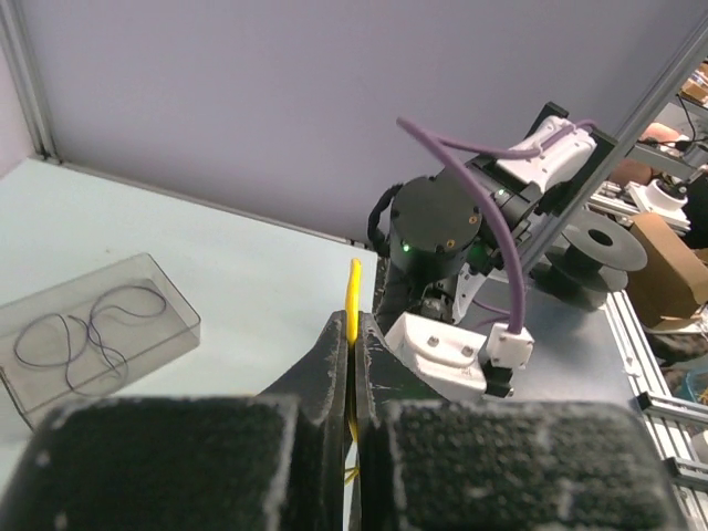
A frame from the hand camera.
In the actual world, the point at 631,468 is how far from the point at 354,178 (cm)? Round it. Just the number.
85

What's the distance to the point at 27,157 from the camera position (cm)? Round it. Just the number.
84

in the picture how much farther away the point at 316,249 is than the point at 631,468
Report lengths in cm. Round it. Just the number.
83

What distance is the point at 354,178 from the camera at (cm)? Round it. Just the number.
86

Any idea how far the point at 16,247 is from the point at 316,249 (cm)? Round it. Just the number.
50

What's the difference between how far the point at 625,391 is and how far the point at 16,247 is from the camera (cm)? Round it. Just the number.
14

